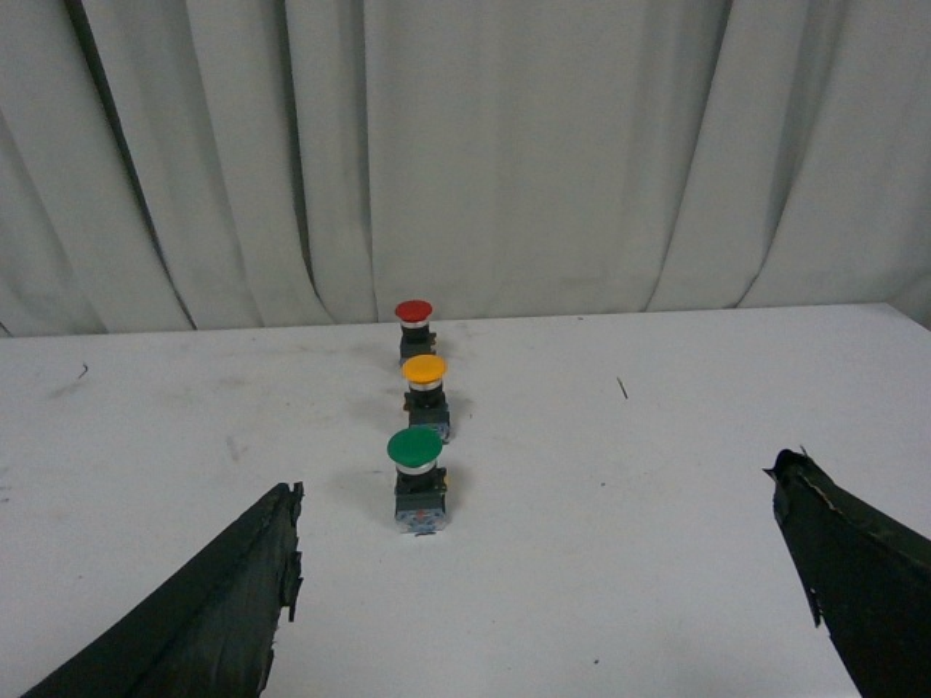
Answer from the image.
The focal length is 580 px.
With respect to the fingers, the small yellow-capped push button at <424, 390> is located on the left.
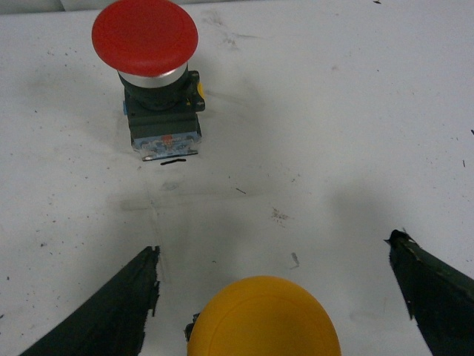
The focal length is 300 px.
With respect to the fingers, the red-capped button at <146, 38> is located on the left.
